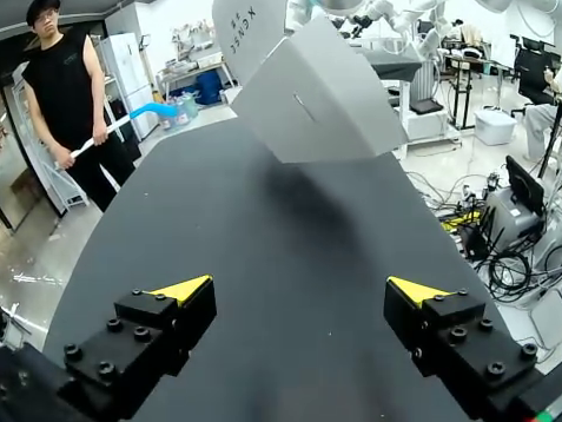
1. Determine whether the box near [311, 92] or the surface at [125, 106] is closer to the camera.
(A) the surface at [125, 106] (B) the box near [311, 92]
(B) the box near [311, 92]
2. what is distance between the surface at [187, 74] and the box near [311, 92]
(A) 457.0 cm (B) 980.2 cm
(A) 457.0 cm
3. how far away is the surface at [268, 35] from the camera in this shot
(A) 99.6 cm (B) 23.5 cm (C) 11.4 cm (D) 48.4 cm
(B) 23.5 cm
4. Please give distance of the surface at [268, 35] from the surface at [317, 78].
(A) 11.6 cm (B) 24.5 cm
(A) 11.6 cm
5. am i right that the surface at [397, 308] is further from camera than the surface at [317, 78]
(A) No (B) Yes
(A) No
